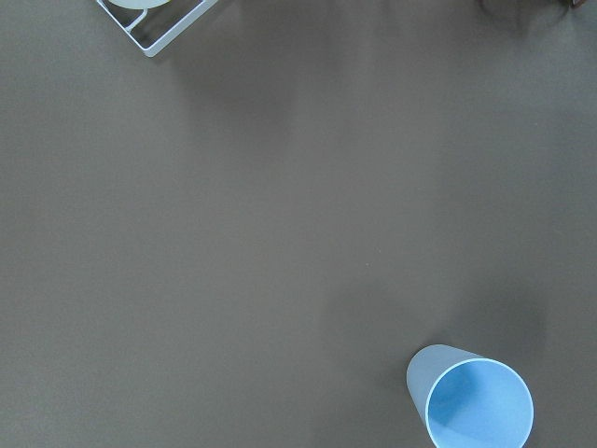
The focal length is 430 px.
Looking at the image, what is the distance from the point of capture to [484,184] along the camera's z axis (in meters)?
0.391

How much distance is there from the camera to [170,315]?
372 mm

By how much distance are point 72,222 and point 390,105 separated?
0.296m

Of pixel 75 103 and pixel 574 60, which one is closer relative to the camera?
pixel 75 103

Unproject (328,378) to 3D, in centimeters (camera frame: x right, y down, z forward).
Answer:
(2.6, 13.2, 37.7)

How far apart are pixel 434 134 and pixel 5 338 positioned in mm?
410

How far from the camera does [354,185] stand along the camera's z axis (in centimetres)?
38.5

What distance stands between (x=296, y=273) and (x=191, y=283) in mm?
91

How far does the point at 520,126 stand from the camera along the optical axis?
394 millimetres

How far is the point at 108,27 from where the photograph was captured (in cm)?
37.8

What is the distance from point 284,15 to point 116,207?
0.739ft

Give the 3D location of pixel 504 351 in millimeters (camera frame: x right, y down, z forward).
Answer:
(183, 111, 386)

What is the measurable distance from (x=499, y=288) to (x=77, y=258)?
14.54 inches

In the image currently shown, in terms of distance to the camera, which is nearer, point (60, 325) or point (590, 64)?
point (60, 325)

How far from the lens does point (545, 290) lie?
390 millimetres

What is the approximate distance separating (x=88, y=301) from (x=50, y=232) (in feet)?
0.218

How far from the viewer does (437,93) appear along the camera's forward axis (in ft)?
1.285

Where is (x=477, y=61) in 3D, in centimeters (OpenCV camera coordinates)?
(16.2, -15.1, 39.5)

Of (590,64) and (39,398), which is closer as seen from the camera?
(39,398)

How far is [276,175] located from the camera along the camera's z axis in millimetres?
382

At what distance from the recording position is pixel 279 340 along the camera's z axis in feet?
1.234
